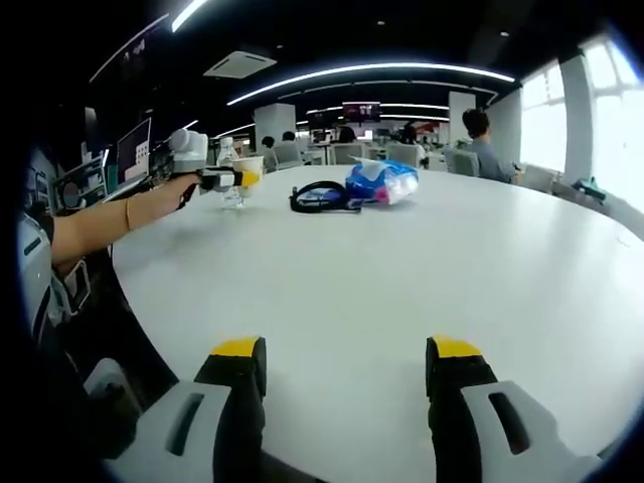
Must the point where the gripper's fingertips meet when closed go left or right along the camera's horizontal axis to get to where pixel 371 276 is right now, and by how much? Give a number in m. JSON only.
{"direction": "right", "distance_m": 0.023}

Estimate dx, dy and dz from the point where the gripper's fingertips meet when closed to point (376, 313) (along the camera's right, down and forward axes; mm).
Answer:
(20, 0, 42)

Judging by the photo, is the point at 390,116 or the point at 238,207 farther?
the point at 390,116

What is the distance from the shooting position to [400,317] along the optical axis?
163 millimetres

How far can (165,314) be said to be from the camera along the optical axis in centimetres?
15.8

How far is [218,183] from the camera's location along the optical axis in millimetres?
327

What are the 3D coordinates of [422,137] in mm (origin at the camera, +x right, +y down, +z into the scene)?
(2188, -2882, 4791)

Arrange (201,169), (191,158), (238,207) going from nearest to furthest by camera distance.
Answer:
(191,158)
(201,169)
(238,207)

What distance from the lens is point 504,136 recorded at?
3446 mm

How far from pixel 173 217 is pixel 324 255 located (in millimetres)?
524

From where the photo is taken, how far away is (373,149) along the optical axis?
338.3cm

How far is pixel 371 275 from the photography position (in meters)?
0.22

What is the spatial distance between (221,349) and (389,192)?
1.230 ft

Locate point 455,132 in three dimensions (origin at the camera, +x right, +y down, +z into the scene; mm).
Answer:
(3027, -2981, 4373)

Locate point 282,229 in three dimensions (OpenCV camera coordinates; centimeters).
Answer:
(-9.2, -2.7, 33.7)

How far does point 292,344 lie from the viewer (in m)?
0.14

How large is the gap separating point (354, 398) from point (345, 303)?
0.09 metres

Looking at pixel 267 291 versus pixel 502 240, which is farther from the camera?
pixel 502 240

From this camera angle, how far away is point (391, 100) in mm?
4482

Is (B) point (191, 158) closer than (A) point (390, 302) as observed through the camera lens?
No

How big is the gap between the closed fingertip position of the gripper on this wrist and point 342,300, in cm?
6.0

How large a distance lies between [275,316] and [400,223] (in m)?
0.25

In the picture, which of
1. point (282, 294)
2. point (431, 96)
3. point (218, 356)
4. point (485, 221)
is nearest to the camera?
point (218, 356)

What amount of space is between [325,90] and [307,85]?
55.8cm

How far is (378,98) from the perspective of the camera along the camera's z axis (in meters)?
4.49

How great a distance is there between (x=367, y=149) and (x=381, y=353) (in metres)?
3.54

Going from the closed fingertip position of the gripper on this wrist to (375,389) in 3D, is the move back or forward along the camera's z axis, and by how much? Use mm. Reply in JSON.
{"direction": "back", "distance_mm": 20}
